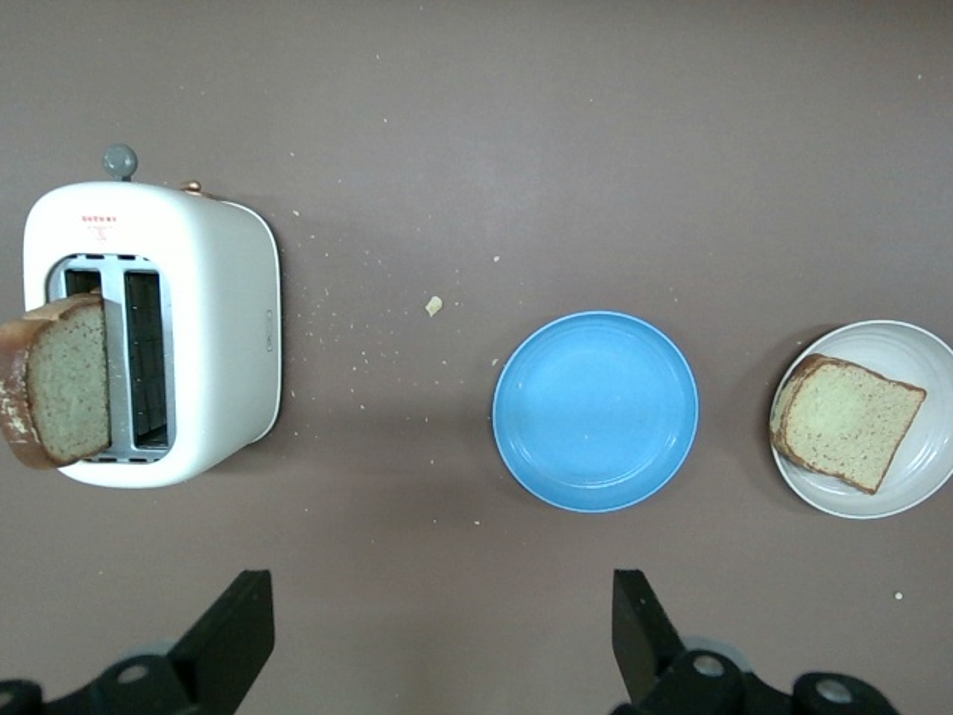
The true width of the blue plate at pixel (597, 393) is 19.6 centimeters.
